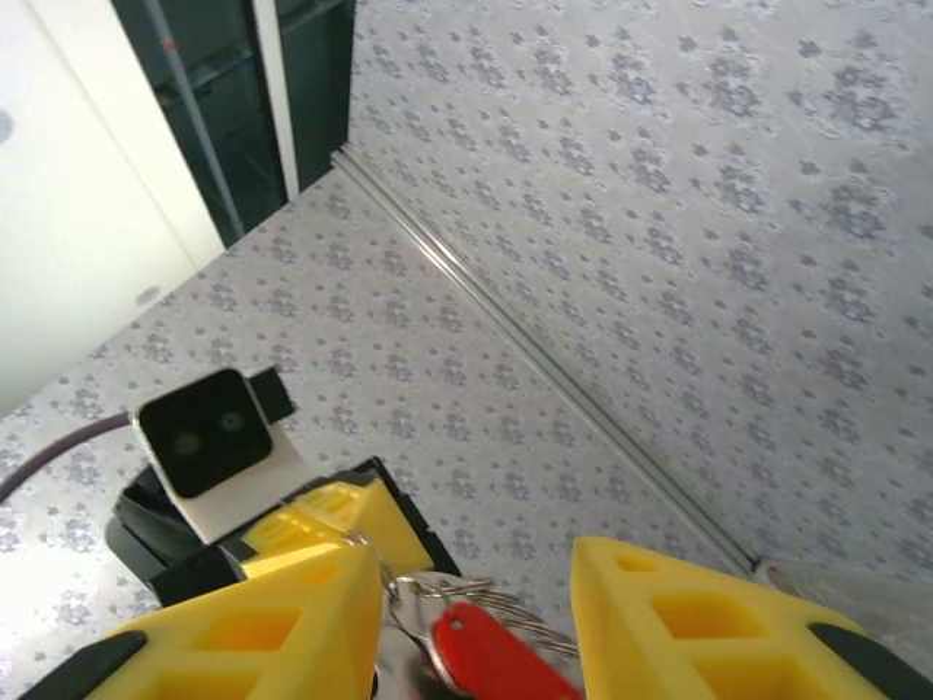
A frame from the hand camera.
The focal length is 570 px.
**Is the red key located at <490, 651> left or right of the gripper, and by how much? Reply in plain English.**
Taken left-right from the claw, the red key located at <490, 651> is located 0.4 cm to the right.

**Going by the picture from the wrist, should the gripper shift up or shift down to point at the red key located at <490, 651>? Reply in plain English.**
To be aimed dead at the red key located at <490, 651>, I should move in my camera view down.

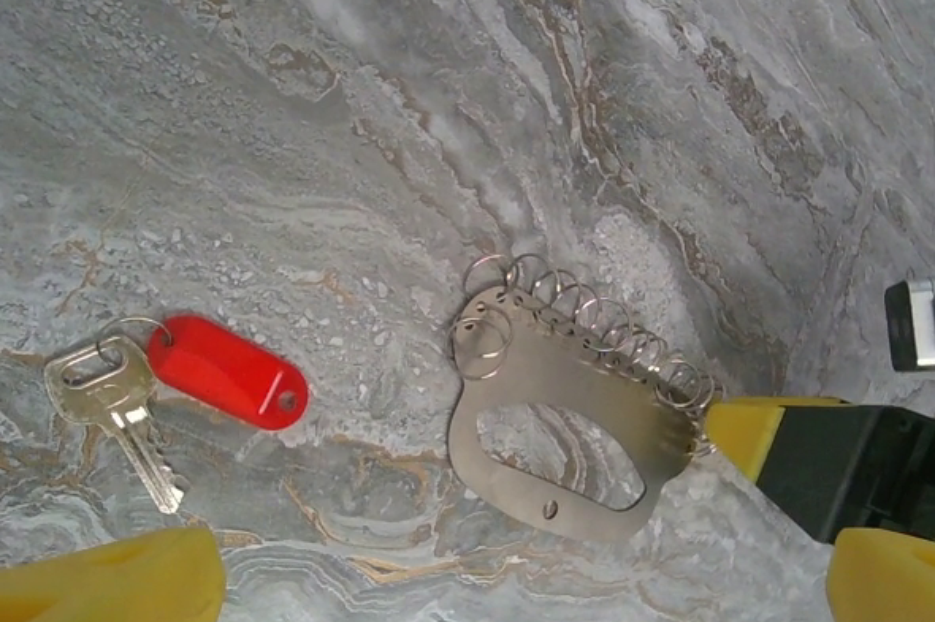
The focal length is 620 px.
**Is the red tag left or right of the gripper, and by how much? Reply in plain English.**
Taken left-right from the claw, the red tag is located 8.7 cm to the left.

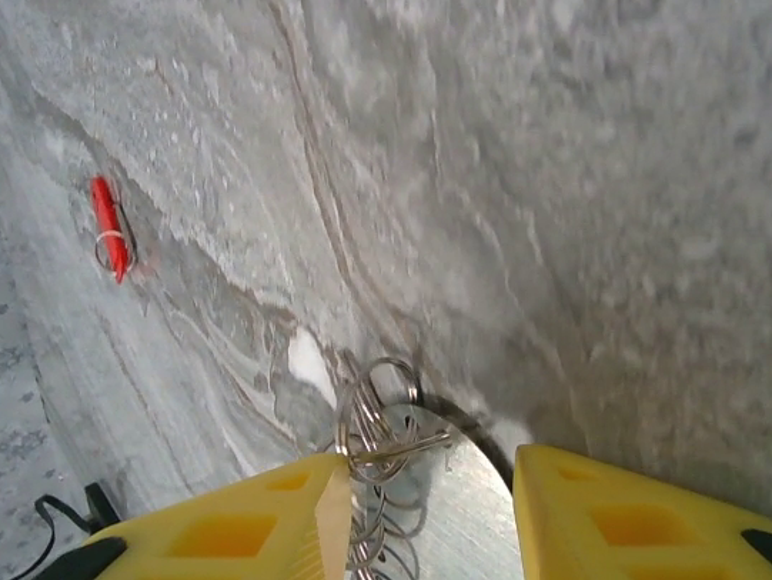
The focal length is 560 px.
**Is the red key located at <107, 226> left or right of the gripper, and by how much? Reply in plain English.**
Taken left-right from the claw, the red key located at <107, 226> is located 13.2 cm to the left.

